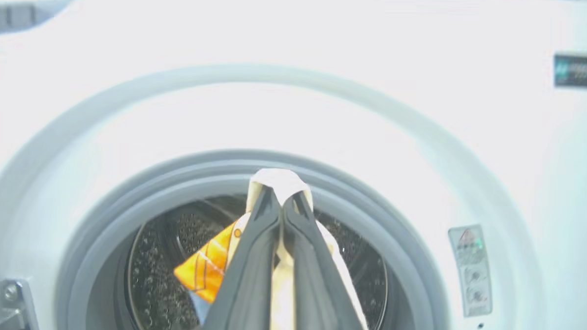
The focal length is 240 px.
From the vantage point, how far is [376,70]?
145 millimetres

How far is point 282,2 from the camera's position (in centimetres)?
14.3

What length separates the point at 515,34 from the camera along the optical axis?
5.72 inches

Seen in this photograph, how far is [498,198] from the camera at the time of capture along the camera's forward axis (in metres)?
0.156

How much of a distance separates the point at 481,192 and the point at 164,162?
0.218 m

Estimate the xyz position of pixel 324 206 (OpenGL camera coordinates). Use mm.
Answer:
(21, -29, -168)

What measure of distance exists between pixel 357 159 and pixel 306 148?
0.118ft

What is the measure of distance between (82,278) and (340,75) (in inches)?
9.34

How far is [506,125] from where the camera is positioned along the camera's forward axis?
0.488ft

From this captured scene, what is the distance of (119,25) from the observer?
5.55 inches

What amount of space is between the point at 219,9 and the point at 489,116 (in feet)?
0.597

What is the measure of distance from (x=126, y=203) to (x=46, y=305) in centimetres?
11.4

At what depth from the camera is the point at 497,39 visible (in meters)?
0.145

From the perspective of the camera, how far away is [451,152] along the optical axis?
0.153 meters

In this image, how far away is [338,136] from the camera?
16.2 cm

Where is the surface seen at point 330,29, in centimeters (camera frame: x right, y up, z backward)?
(2.3, 8.3, -14.4)

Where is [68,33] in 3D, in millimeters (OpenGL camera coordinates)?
(-145, 85, -141)
